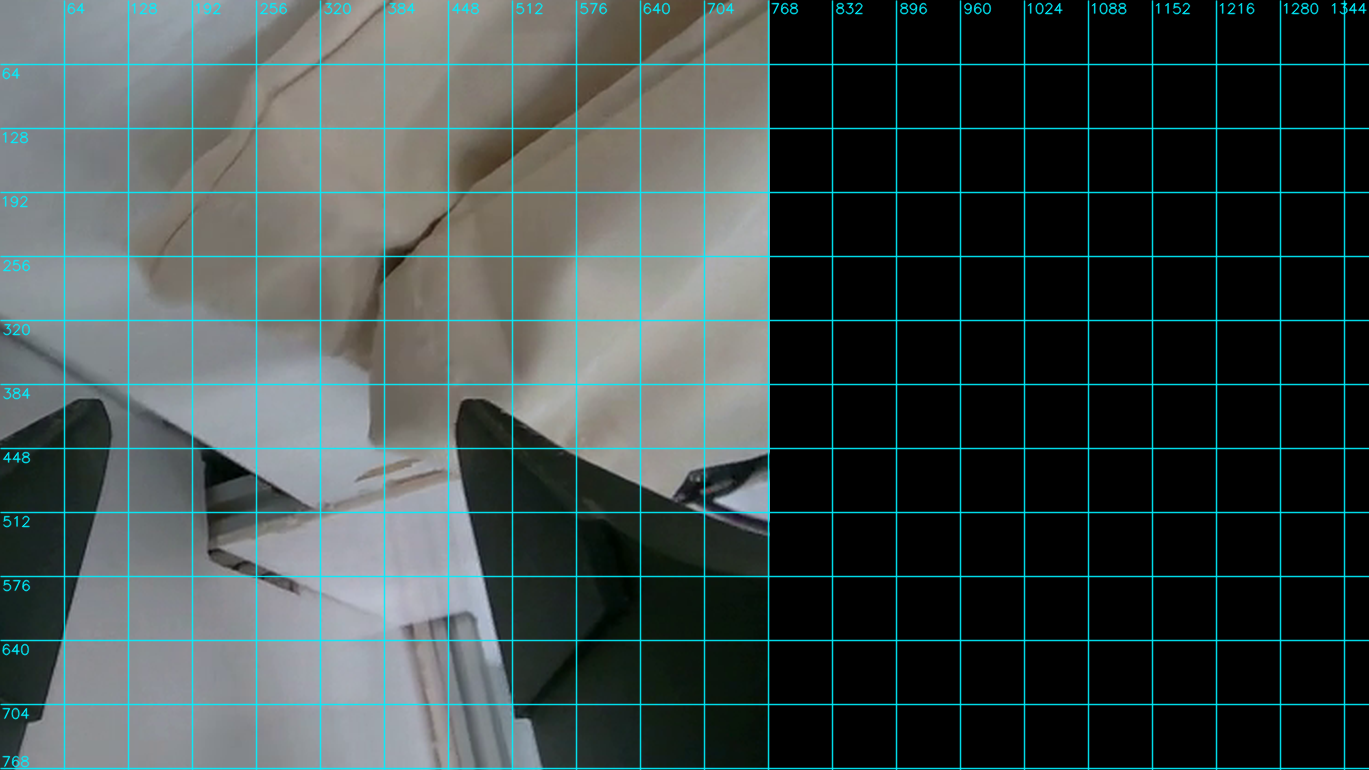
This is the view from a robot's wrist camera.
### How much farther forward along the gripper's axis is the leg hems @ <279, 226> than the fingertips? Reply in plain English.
38 mm from the fingertips.

